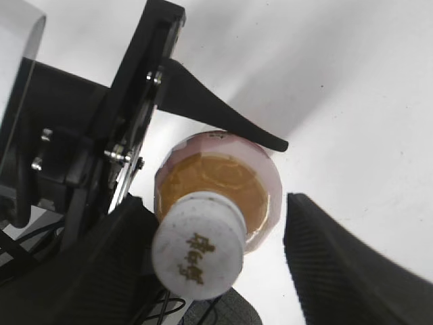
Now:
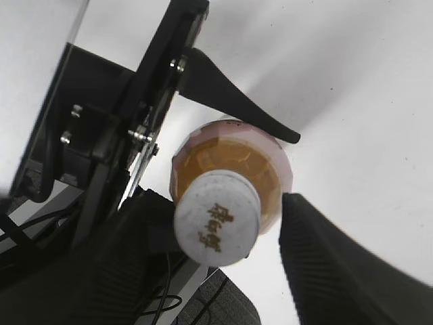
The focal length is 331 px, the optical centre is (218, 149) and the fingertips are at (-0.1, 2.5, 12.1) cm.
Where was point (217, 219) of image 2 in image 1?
[197, 250]
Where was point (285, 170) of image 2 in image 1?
[273, 182]
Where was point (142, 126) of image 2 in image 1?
[119, 146]
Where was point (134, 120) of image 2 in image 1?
[111, 138]
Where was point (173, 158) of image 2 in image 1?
[156, 175]
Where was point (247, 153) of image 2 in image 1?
[231, 168]
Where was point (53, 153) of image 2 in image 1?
[25, 179]
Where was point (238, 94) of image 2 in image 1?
[220, 104]
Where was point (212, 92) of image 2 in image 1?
[191, 105]
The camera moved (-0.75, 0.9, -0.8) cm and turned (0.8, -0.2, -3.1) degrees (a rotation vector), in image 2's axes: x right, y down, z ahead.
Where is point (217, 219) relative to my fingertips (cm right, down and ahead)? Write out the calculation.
In image 1: (197, 250)
Lens distortion: small
Without the rotation = (197, 250) rotated by (-0.8, 0.2, 3.1) degrees = (192, 254)
Parallax in y = 254 - 219 = 35 px
Pixels from centre = 254 - 149 = 105 px
Depth = (focal length × move down - pixels from centre × move ahead) / parallax = (331 × 0.9 - 105 × (-0.8)) / 35 = (297.9 - (-84)) / 35 = 381.9 / 35 = 10.9 cm
Right of the camera = (x - centre x) × depth / focal length = (217 - 218) × 10.9 / 331 = 0.0 cm
Down from the camera = (y - centre y) × depth / focal length = (219 - 149) × 10.9 / 331 = 2.3 cm
Offset = (right, down, depth) - fingertips = (0.0, 2.3, 10.9) - (-0.1, 2.5, 12.1) = (0.1, -0.2, -1.2) cm
Is that point where the fingertips would close? yes
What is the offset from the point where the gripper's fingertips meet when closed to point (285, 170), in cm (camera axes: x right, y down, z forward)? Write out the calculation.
In image 1: (273, 182)
Lens distortion: small
Without the rotation = (273, 182) rotated by (-0.8, 0.2, 3.1) degrees = (272, 190)
Parallax in y = 190 - 170 = 20 px
Pixels from centre = 190 - 149 = 41 px
Depth = (focal length × move down - pixels from centre × move ahead) / parallax = (331 × 0.9 - 41 × (-0.8)) / 20 = (297.9 - (-32.8)) / 20 = 330.7 / 20 = 16.5 cm
Right of the camera = (x - centre x) × depth / focal length = (285 - 218) × 16.5 / 331 = 3.3 cm
Down from the camera = (y - centre y) × depth / focal length = (170 - 149) × 16.5 / 331 = 1.0 cm
Offset = (right, down, depth) - fingertips = (3.3, 1.0, 16.5) - (-0.1, 2.5, 12.1) = (3.4, -1.5, 4.4) cm
Is that point where the fingertips would close? no
